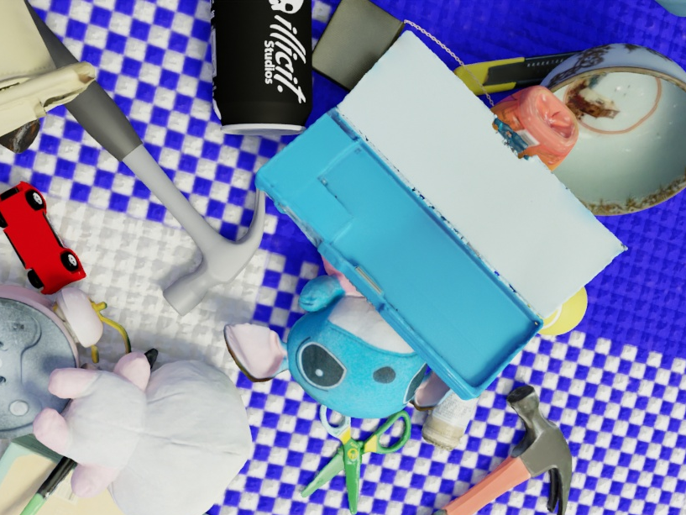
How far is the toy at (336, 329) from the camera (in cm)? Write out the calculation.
Edges: (311, 279), (429, 408)
True size ≈ 14.9 cm
Size in pixels = √((429 − 311)² + (408 − 279)²) = 175 px
Focal length ≈ 770 px
Depth = focal length × true size ÷ size in pixels = 770 × 14.9 ÷ 175 = 65.6 cm
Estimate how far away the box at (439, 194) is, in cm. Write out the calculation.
Edges: (321, 116), (535, 335)
True size ≈ 24.3 cm
Size in pixels = √((535 − 321)² + (335 − 116)²) = 306 px
Depth = focal length × true size ÷ size in pixels = 770 × 24.3 ÷ 306 = 61.1 cm
